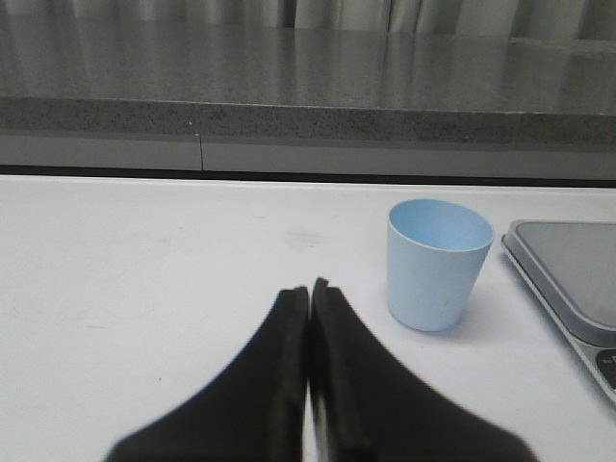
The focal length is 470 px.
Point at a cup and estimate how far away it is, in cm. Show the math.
Position in the image: (439, 240)
Endpoints: (436, 330), (442, 200)
Span in the image = sqrt((442 - 436)^2 + (330 - 200)^2) = 130 px
Actual span ≈ 10.2 cm
Distance = focal length * actual span / span in the image = 470 * 10.2 / 130 = 36.9 cm
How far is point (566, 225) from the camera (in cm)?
44.2
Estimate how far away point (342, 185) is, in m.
0.587
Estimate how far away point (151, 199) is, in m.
0.532
